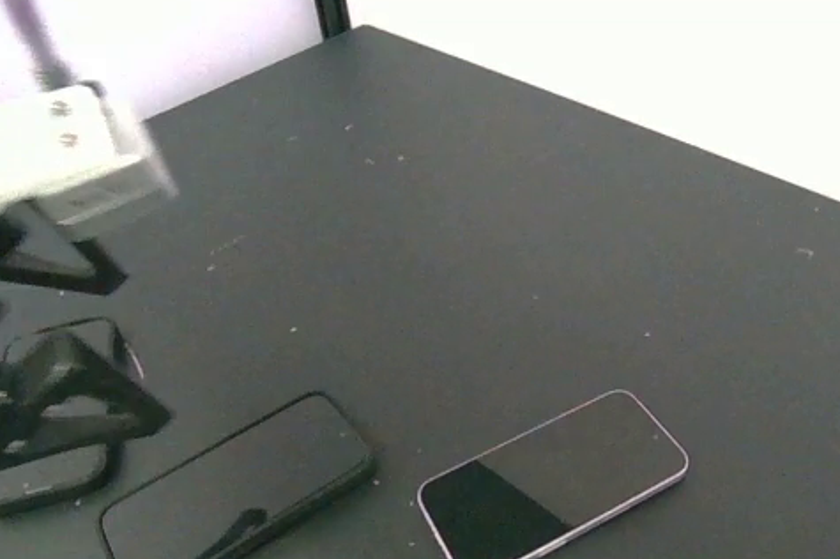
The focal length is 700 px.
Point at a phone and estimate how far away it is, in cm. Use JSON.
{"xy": [547, 485], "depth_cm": 39.3}
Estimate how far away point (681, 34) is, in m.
0.584
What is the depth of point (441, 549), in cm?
37.7
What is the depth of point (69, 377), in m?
0.237
